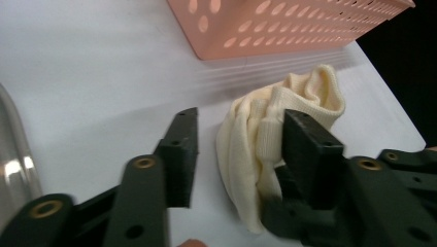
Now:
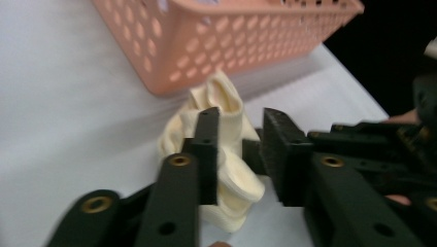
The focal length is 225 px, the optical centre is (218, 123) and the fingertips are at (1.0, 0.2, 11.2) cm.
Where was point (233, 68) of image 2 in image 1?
[279, 46]
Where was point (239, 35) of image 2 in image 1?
[304, 8]
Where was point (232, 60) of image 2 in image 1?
[283, 36]
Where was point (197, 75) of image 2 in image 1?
[248, 47]
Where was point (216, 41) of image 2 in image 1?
[283, 10]
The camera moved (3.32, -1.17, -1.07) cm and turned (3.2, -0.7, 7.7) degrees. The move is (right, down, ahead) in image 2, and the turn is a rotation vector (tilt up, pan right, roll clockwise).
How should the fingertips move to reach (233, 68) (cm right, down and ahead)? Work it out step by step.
Match in image 1: (279, 46)
Lens distortion: small
Corrected for the turn = (279, 46) rotated by (-3.2, 0.7, -7.7) degrees = (271, 52)
Parallax in x = 271 - 233 = 38 px
Pixels from centre = 271 - 218 = 53 px
Depth = (focal length · move right - pixels from centre · move ahead) / parallax = (225 · 3.32 - 53 · (-1.07)) / 38 = (747 - (-56.71)) / 38 = 803.71 / 38 = 21.2 cm
Right of the camera = (x - centre x) · depth / focal length = (233 - 218) · 21.2 / 225 = 1.4 cm
Down from the camera = (y - centre y) · depth / focal length = (68 - 123) · 21.2 / 225 = -5.2 cm
From the fingertips = (right, down, depth) - fingertips = (1.4, -5.2, 21.2) - (1.0, 0.2, 11.2) = (0.4, -5.4, 10.0) cm
If I closed now, would that point be between the fingertips? no
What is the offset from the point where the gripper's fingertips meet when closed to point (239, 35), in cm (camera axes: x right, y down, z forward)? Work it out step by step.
Match in image 1: (304, 8)
Lens distortion: small
Corrected for the turn = (304, 8) rotated by (-3.2, 0.7, -7.7) degrees = (290, 13)
Parallax in x = 290 - 239 = 51 px
Pixels from centre = 290 - 218 = 72 px
Depth = (focal length · move right - pixels from centre · move ahead) / parallax = (225 · 3.32 - 72 · (-1.07)) / 51 = (747 - (-77.04)) / 51 = 824.04 / 51 = 16.2 cm
Right of the camera = (x - centre x) · depth / focal length = (239 - 218) · 16.2 / 225 = 1.5 cm
Down from the camera = (y - centre y) · depth / focal length = (35 - 123) · 16.2 / 225 = -6.3 cm
From the fingertips = (right, down, depth) - fingertips = (1.5, -6.3, 16.2) - (1.0, 0.2, 11.2) = (0.5, -6.5, 5.0) cm
If I closed now, would that point be between the fingertips? no
